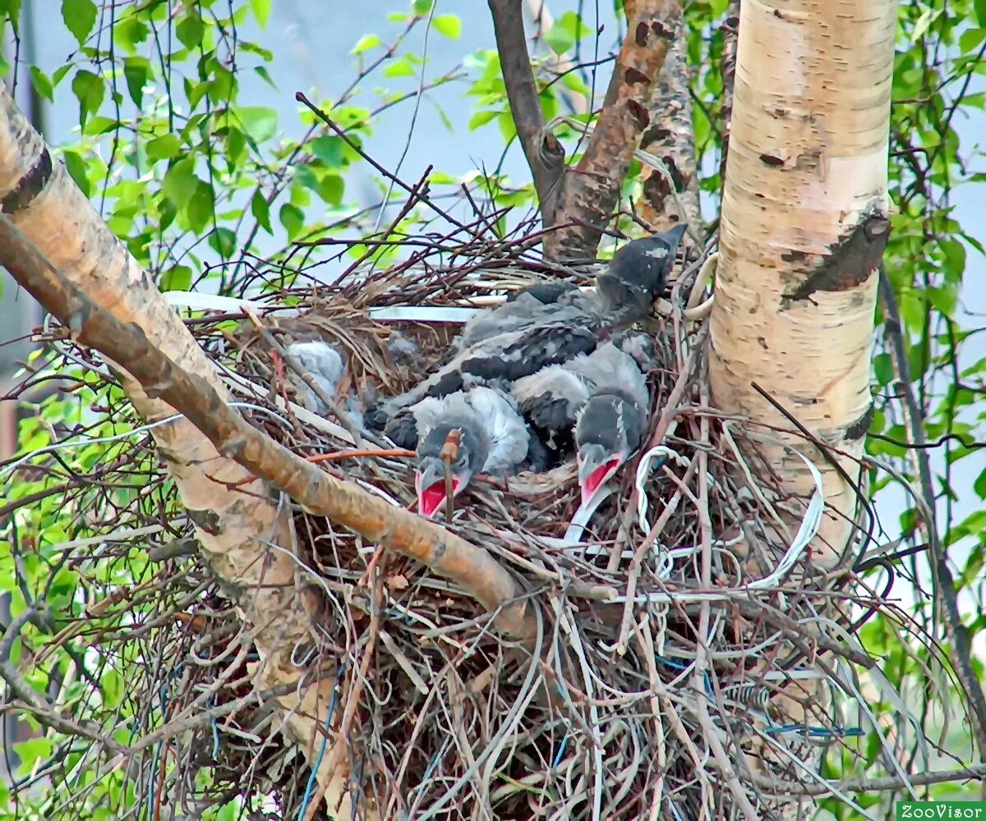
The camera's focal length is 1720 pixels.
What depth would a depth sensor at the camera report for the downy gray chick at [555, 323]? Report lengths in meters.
~1.63m
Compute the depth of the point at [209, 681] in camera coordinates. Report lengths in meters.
~1.43m
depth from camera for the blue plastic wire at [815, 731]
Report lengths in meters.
~1.36m
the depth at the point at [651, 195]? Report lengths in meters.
~1.86m
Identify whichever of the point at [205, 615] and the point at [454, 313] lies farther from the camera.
The point at [454, 313]
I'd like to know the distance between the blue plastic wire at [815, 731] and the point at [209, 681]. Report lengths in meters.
~0.50m
